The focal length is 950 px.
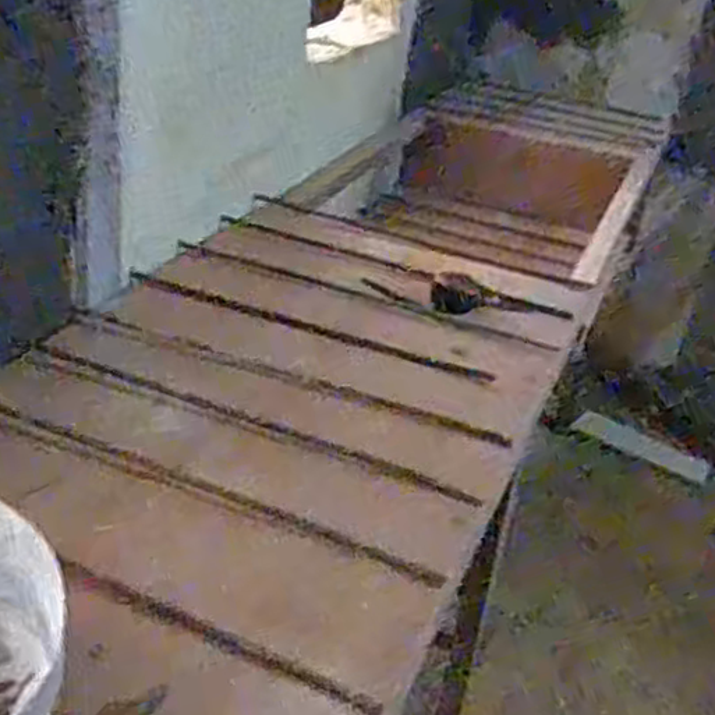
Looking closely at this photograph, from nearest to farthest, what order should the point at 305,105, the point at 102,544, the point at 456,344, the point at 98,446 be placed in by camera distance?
the point at 102,544 → the point at 98,446 → the point at 456,344 → the point at 305,105

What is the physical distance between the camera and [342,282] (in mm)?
1388

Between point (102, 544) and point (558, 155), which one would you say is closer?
point (102, 544)

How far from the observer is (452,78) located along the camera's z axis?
8.209ft

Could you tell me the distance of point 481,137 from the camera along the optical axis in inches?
96.67

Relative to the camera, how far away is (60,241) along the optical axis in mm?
1138

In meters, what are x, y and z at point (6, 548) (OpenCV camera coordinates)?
(-0.260, 0.141, 0.689)

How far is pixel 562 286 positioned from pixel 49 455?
0.828m

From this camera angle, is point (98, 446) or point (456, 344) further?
point (456, 344)

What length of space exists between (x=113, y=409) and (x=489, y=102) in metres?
1.791

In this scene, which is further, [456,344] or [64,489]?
[456,344]

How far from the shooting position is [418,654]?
31.64 inches

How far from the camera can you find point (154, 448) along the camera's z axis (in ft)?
3.273

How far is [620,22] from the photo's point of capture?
8.347 ft

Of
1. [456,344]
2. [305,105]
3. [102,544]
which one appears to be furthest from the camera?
[305,105]

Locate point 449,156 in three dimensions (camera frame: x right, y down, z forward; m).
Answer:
(0.237, -0.521, 2.486)

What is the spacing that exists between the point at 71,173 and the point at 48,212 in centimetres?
5.7

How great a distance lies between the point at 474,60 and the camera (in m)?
2.493

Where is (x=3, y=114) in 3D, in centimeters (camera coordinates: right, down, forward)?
(-37.8, -25.9, 100.2)

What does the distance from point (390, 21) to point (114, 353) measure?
1.283 meters

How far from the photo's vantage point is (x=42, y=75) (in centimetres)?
104.7

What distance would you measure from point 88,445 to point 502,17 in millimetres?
1933

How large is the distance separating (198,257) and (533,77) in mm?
1526
